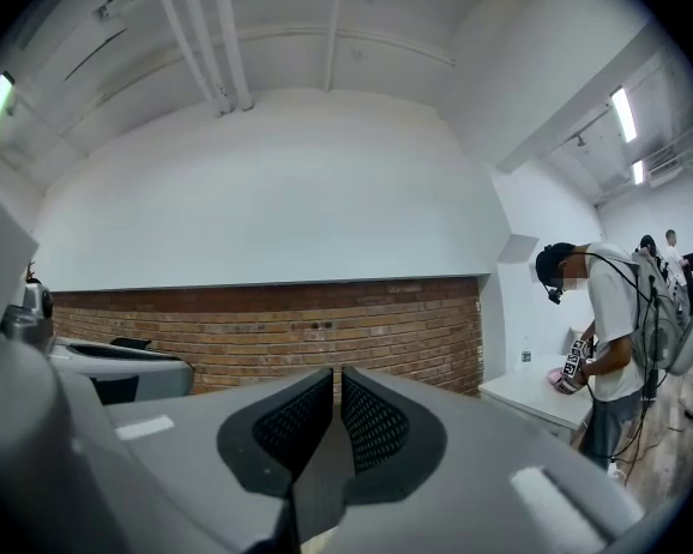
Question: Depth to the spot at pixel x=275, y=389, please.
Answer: About 7.6 cm

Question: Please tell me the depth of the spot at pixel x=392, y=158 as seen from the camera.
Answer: About 105.5 cm

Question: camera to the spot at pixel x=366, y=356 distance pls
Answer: About 95.4 cm

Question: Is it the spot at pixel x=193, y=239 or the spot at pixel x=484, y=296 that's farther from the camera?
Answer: The spot at pixel x=484, y=296

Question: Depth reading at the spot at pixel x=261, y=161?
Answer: About 91.3 cm

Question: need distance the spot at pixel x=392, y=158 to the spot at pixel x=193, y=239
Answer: About 128.3 cm

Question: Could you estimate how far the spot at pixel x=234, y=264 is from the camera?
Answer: About 79.6 cm

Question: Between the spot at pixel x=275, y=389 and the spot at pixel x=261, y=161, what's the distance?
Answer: About 121.4 cm

